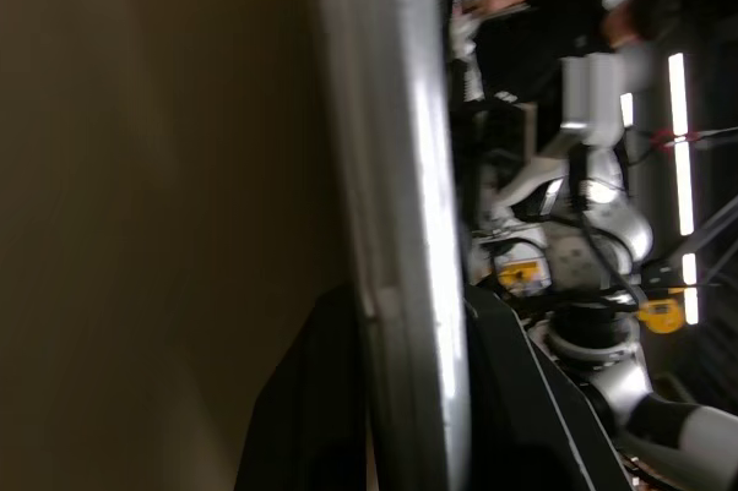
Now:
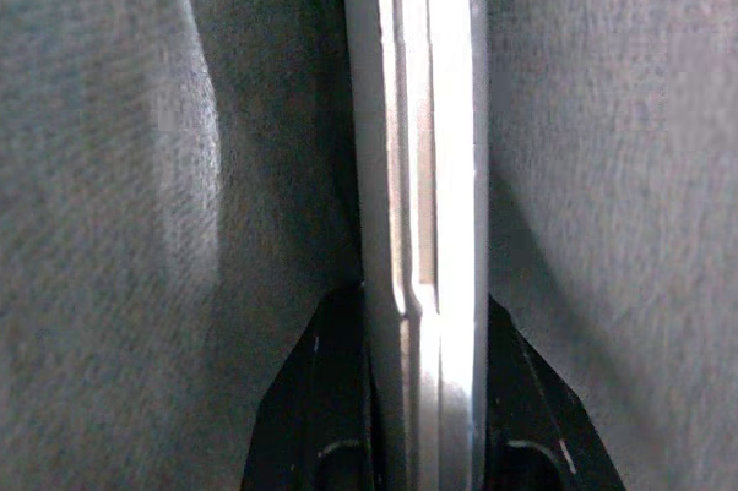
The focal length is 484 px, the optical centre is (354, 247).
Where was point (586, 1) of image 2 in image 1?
out of view
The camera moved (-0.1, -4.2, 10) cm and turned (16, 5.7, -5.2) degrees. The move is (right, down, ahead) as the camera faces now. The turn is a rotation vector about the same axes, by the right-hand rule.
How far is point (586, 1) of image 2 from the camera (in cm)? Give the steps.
In image 1: out of view, so can't triangulate
Depth by eye ≈ 6.5 cm
